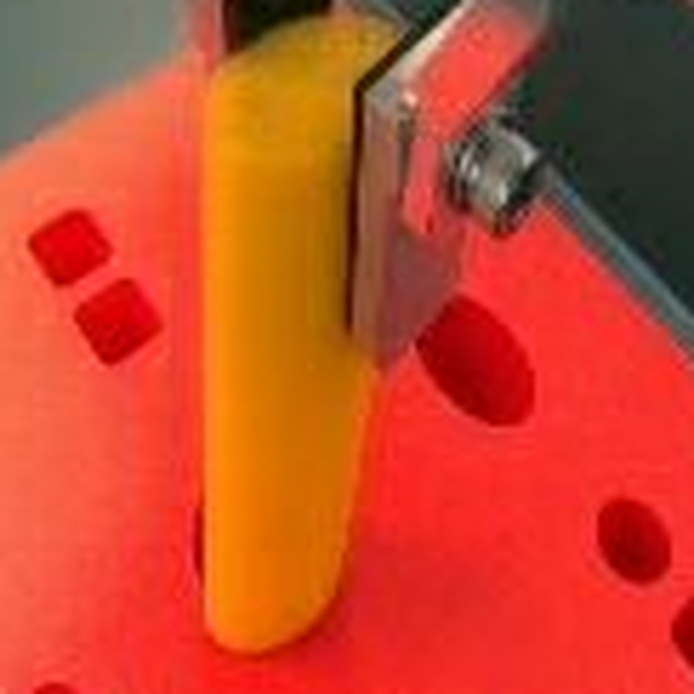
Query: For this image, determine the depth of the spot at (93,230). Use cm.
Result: 24.8cm from the camera.
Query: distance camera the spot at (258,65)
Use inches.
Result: 5.2in.
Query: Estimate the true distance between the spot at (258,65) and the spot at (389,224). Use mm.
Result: It comes to 28mm.
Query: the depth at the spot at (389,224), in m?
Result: 0.123m or so.
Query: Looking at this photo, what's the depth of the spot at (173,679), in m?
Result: Around 0.185m.
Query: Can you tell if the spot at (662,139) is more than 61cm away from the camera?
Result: no
